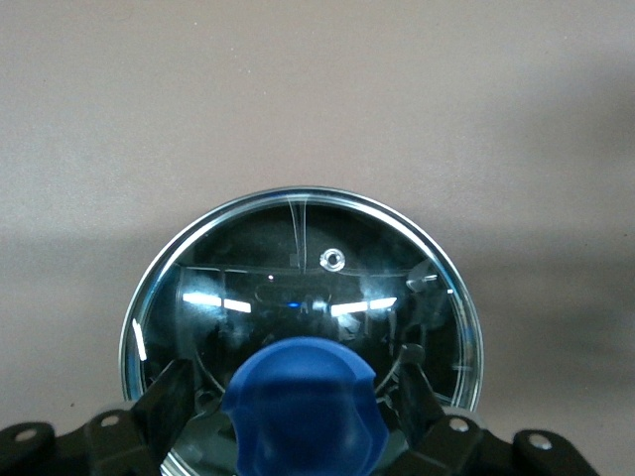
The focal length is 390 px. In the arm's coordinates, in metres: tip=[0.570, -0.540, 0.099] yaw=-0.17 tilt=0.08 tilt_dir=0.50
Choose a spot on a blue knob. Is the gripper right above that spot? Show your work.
Blue knob: pixel (299, 402)
Going straight down, the gripper lands at: (296, 387)
Gap right in the picture ≈ 0.002 m
Gap up in the picture ≈ 0.007 m (measured in the arm's xy plane; from this camera angle, the point appears below the landing spot)
Picture right, in the arm's axes = (cos(yaw), sin(yaw)) = (cos(-0.17), sin(-0.17)) = (0.986, -0.169)
Picture up, in the arm's axes = (-sin(yaw), cos(yaw)) = (0.169, 0.986)
Move = gap right × picture right + gap up × picture up = 0.002 × (0.986, -0.169) + 0.007 × (0.169, 0.986) = (0.003, 0.007) m
New position = tip + move = (0.570, -0.540) + (0.003, 0.007) = (0.573, -0.533) m
Length of the move = √(0.003² + 0.007²) = 0.008 m
Lined up (within 0.02 m)? 0.008 < 0.02, so yes
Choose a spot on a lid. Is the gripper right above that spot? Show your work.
Lid: pixel (285, 263)
Going straight down, the gripper lands at: (296, 387)
Gap right in the picture ≈ -0.005 m
Gap up in the picture ≈ 0.051 m
Picture right, in the arm's axes = (cos(yaw), sin(yaw)) = (cos(-0.17), sin(-0.17)) = (0.986, -0.169)
Picture up, in the arm's axes = (-sin(yaw), cos(yaw)) = (0.169, 0.986)
Move = gap right × picture right + gap up × picture up = -0.005 × (0.986, -0.169) + 0.051 × (0.169, 0.986) = (0.004, 0.051) m
New position = tip + move = (0.570, -0.540) + (0.004, 0.051) = (0.574, -0.489) m
Length of the move = √(0.004² + 0.051²) = 0.051 m
Lined up (within 0.02 m)? 0.051 ≥ 0.02, so no
